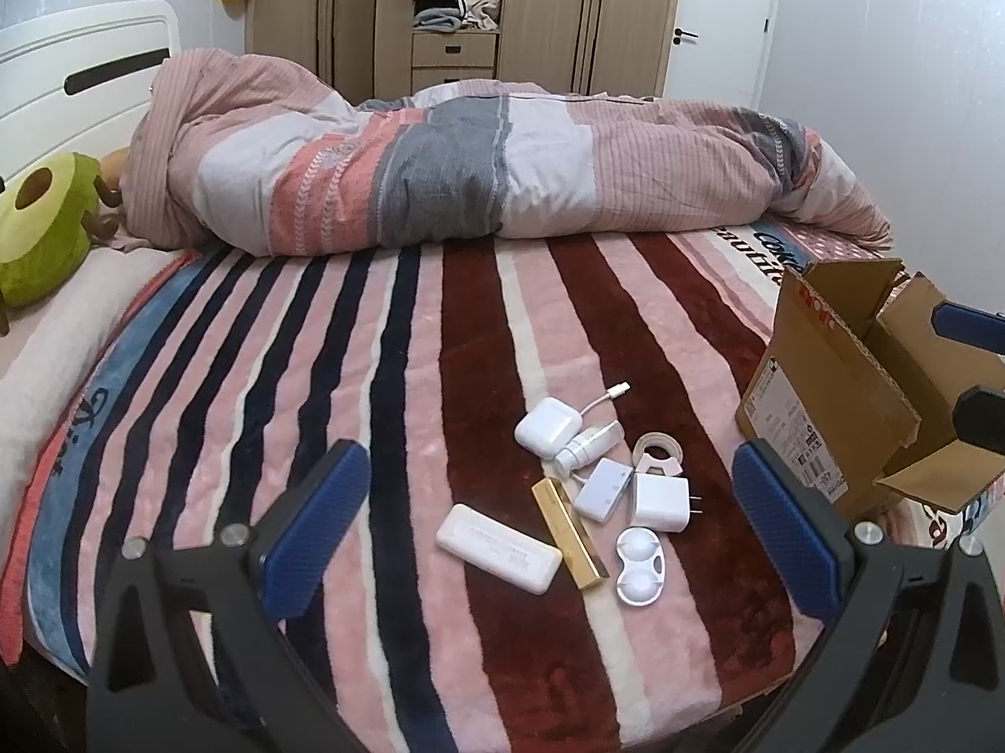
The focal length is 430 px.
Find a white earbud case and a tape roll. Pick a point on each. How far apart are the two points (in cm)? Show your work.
White earbud case: pixel (549, 428), depth ≈ 34.5 cm
Tape roll: pixel (659, 450), depth ≈ 34.7 cm
Offset across the image ≈ 9.7 cm
Depth offset = 34.7 − 34.5 = 0.2 cm
Distance = √(offset across the image² + depth offset²) = √(9.7² + 0.2²) = 9.7 cm
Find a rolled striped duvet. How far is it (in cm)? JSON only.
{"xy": [484, 172], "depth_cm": 56.1}
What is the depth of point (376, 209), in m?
0.536
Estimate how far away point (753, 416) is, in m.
0.350
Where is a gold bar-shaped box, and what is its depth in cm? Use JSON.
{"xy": [570, 531], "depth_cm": 27.9}
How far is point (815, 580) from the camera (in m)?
0.060
